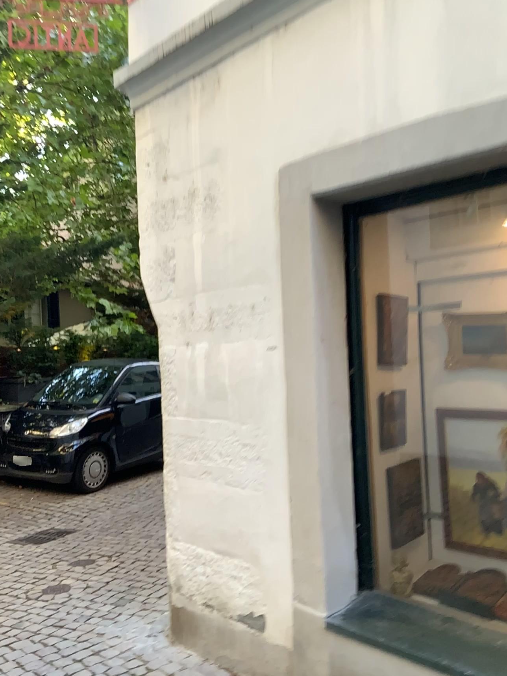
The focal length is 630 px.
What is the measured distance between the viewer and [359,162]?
228cm

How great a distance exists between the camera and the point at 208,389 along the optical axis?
294cm

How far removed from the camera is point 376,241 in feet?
9.21

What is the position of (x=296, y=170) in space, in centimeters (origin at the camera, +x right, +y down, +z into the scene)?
(17, -66, 250)

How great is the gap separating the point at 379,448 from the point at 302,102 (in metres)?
1.45

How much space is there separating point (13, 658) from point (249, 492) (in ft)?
5.02

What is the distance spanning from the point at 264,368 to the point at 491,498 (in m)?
1.05

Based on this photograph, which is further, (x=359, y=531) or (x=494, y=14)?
(x=359, y=531)

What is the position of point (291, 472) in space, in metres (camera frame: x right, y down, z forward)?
(0.15, 0.54, 2.54)

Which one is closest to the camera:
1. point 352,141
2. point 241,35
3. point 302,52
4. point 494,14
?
point 494,14

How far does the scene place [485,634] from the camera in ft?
7.03

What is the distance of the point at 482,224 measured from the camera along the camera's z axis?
9.01 feet

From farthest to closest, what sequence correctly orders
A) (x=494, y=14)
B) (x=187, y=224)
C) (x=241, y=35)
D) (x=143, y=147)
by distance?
(x=143, y=147) → (x=187, y=224) → (x=241, y=35) → (x=494, y=14)

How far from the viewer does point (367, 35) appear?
2244mm

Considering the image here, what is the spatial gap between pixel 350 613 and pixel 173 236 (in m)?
1.89

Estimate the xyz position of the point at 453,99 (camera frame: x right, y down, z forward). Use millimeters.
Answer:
(632, -751, 1992)

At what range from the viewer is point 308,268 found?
2.44m

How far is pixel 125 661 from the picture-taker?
2987mm

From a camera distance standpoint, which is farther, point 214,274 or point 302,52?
point 214,274

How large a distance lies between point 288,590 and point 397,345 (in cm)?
120

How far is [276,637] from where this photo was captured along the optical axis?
2.59m

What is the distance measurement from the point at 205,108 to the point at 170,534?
2.09 metres

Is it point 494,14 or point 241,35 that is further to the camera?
point 241,35
